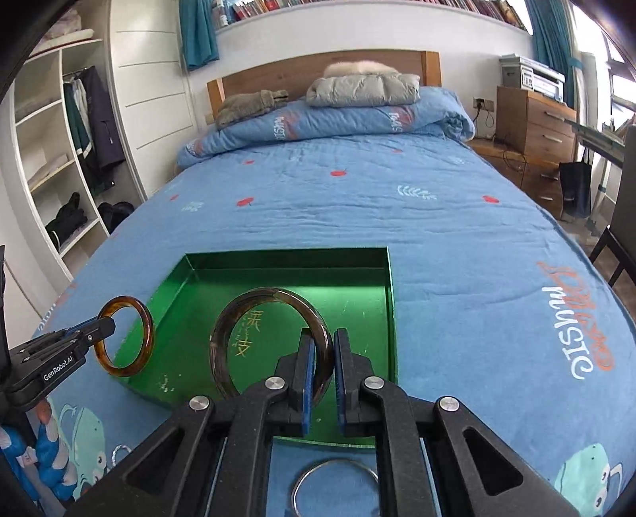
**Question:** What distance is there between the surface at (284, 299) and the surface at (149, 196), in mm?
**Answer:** 1541 millimetres

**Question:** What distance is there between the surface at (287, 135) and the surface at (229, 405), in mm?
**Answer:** 1187 millimetres

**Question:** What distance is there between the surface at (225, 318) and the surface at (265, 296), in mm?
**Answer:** 27 millimetres

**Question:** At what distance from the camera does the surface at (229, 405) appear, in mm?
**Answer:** 67 millimetres

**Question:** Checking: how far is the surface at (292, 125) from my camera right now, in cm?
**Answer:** 99.6 centimetres

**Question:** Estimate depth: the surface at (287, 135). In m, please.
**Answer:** 1.026 metres

